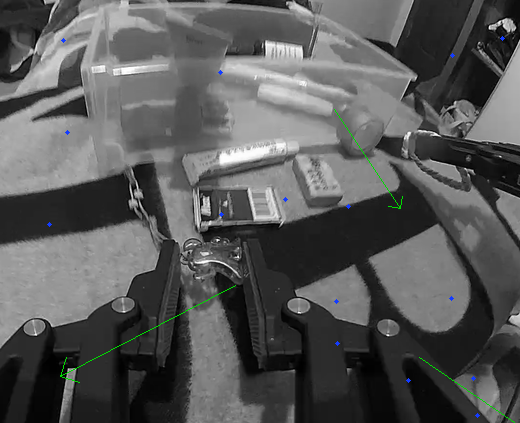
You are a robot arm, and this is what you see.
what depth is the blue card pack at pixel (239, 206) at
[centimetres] 17.0
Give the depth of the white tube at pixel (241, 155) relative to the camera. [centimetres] 19.5
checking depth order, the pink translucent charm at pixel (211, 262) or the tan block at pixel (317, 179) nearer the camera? pink translucent charm
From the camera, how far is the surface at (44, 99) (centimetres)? 20.9
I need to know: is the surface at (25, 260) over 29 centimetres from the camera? nope
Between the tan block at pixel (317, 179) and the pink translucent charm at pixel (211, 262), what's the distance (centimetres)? 10.2
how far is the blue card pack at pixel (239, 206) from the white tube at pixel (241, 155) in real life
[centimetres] 4.2
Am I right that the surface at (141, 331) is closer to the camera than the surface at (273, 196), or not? yep
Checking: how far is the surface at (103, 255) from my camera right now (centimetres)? 13.8
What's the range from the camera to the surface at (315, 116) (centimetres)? 21.2
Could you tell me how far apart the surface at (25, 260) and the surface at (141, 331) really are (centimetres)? 10.4
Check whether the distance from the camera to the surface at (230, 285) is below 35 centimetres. yep
